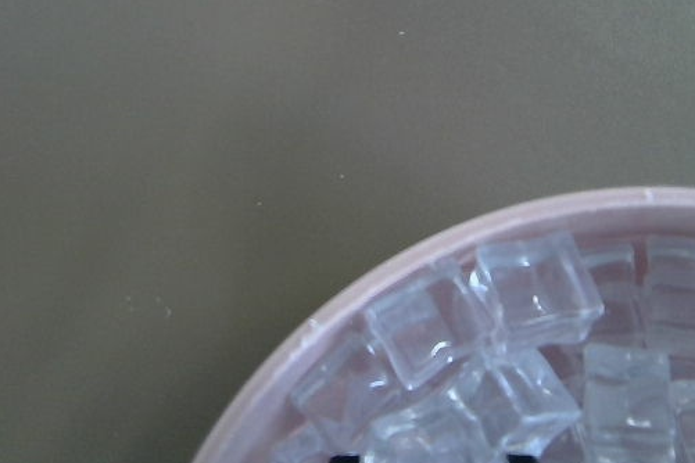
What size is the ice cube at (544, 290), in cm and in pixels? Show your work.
Physical size ≈ 3.1 cm
Edges: (485, 300), (593, 283)
Size in pixels = √((593 - 485)² + (300 - 283)²) = 109 px
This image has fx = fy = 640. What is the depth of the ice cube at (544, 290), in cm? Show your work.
Depth = focal length · physical size / size in pixels = 640 · 3.1 / 109 = 18.2 cm
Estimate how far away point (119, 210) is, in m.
0.219
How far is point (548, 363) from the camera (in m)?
0.170
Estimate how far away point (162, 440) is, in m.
0.213
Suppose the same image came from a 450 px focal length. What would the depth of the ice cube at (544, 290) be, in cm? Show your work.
Depth = focal length · physical size / size in pixels = 450 · 3.1 / 109 = 12.8 cm
